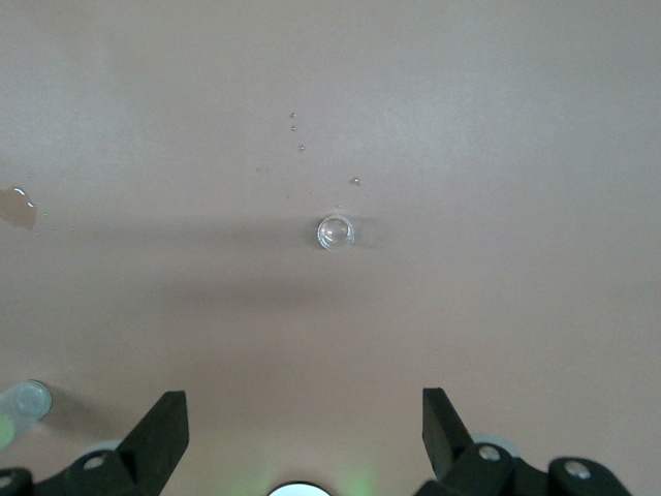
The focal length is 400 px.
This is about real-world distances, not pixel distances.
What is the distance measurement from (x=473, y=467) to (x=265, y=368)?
61.0 centimetres

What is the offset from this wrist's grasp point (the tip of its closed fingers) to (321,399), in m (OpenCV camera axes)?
(-0.008, 0.196, 0.517)

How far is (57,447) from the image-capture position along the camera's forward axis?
2.365ft

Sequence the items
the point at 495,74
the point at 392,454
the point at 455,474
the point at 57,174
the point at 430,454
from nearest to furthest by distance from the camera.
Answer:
the point at 455,474 < the point at 430,454 < the point at 495,74 < the point at 57,174 < the point at 392,454

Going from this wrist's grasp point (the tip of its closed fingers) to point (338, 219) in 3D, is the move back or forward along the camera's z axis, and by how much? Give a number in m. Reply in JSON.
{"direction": "forward", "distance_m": 0.455}

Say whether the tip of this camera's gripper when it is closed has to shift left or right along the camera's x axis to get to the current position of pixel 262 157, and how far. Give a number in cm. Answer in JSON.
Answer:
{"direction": "left", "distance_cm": 9.6}

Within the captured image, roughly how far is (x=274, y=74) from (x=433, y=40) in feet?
0.762

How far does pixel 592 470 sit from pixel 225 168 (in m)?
0.592

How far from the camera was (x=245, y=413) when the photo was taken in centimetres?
69.3

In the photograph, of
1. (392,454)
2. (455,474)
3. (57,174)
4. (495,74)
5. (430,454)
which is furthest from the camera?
(392,454)

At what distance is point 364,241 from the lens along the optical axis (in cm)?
62.4

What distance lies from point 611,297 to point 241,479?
27.66 inches

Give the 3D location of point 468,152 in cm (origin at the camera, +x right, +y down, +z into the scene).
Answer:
(20.0, -14.4, 59.1)

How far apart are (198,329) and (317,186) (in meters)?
0.309

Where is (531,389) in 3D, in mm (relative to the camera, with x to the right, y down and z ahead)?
(330, 232, 660)

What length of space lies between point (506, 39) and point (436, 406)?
0.587m

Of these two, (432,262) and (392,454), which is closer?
(432,262)

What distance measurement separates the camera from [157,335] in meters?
0.670

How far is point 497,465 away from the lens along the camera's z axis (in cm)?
10.0

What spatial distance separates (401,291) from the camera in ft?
2.092

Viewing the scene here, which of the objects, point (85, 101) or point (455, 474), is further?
point (85, 101)

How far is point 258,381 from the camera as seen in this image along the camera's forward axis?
0.680 m

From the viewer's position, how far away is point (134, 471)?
4.45 inches

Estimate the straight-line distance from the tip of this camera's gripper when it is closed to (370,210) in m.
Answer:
0.471

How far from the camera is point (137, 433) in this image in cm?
11.7

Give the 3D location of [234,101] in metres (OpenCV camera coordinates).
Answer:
(-0.146, -0.220, 0.592)

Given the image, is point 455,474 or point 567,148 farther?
point 567,148
